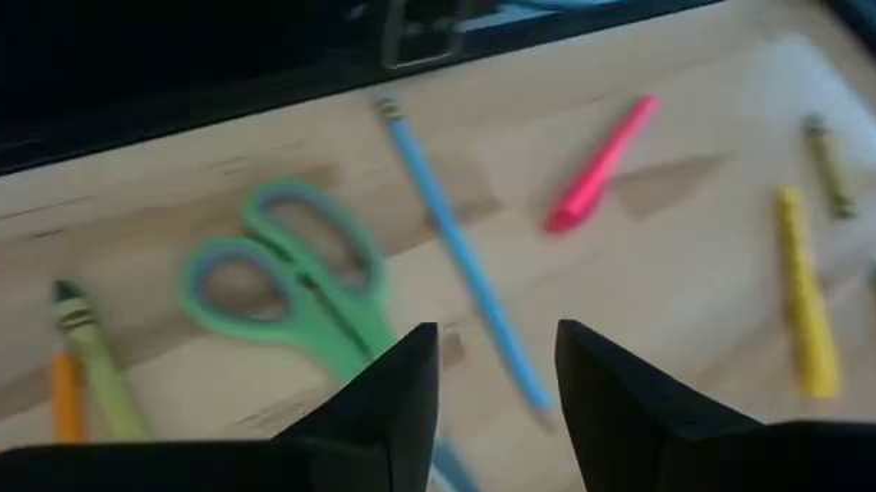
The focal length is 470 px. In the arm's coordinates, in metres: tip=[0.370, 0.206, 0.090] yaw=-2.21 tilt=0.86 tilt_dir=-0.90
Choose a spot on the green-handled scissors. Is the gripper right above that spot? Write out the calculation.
Green-handled scissors: pixel (332, 322)
Where the gripper would land: (410, 408)
Gap right in the image ≈ -0.035 m
Gap up in the image ≈ 0.032 m
Image right, in the arm's axes = (cos(yaw), sin(yaw)) = (cos(-2.21), sin(-2.21)) = (-0.597, -0.803)
Image up, in the arm's axes = (-sin(yaw), cos(yaw)) = (0.803, -0.597)
Move = gap right · image right + gap up · image up = -0.035 · (-0.597, -0.803) + 0.032 · (0.803, -0.597) = (0.047, 0.009) m
New position = tip + move = (0.370, 0.206) + (0.047, 0.009) = (0.417, 0.215) m
Length of the move = √(0.047² + 0.009²) = 0.048 m
Lined up (within 0.02 m)? 0.048 ≥ 0.02, so no
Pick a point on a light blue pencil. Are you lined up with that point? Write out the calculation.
Light blue pencil: pixel (537, 396)
Where the gripper would land: (410, 408)
Gap right in the image ≈ 0.058 m
Gap up in the image ≈ 0.008 m
Image right, in the arm's axes = (cos(yaw), sin(yaw)) = (cos(-2.21), sin(-2.21)) = (-0.597, -0.803)
Image up, in the arm's axes = (-sin(yaw), cos(yaw)) = (0.803, -0.597)
Move = gap right · image right + gap up · image up = 0.058 · (-0.597, -0.803) + 0.008 · (0.803, -0.597) = (-0.028, -0.051) m
New position = tip + move = (0.370, 0.206) + (-0.028, -0.051) = (0.342, 0.155) m
Length of the move = √((-0.028)² + (-0.051)²) = 0.058 m
Lined up (within 0.02 m)? 0.058 ≥ 0.02, so no
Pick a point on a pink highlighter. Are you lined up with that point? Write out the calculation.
Pink highlighter: pixel (581, 196)
Where the gripper would land: (410, 408)
Gap right in the image ≈ 0.086 m
Gap up in the image ≈ 0.111 m
Image right, in the arm's axes = (cos(yaw), sin(yaw)) = (cos(-2.21), sin(-2.21)) = (-0.597, -0.803)
Image up, in the arm's axes = (-sin(yaw), cos(yaw)) = (0.803, -0.597)
Move = gap right · image right + gap up · image up = 0.086 · (-0.597, -0.803) + 0.111 · (0.803, -0.597) = (0.038, -0.135) m
New position = tip + move = (0.370, 0.206) + (0.038, -0.135) = (0.408, 0.071) m
Length of the move = √(0.038² + (-0.135)²) = 0.140 m
Lined up (within 0.02 m)? 0.140 ≥ 0.02, so no
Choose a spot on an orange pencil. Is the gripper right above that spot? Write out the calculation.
Orange pencil: pixel (64, 369)
Where the gripper would land: (410, 408)
Gap right in the image ≈ -0.126 m
Gap up in the image ≈ 0.007 m
Image right, in the arm's axes = (cos(yaw), sin(yaw)) = (cos(-2.21), sin(-2.21)) = (-0.597, -0.803)
Image up, in the arm's axes = (-sin(yaw), cos(yaw)) = (0.803, -0.597)
Move = gap right · image right + gap up · image up = -0.126 · (-0.597, -0.803) + 0.007 · (0.803, -0.597) = (0.081, 0.097) m
New position = tip + move = (0.370, 0.206) + (0.081, 0.097) = (0.451, 0.303) m
Length of the move = √(0.081² + 0.097²) = 0.126 m
Lined up (within 0.02 m)? 0.126 ≥ 0.02, so no
